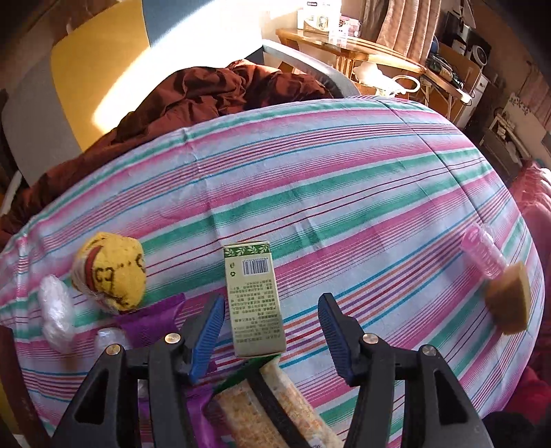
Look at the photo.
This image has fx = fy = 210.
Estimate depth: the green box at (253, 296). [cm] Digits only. 12.0
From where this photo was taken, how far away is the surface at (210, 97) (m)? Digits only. 0.348
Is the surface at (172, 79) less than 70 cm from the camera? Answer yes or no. yes
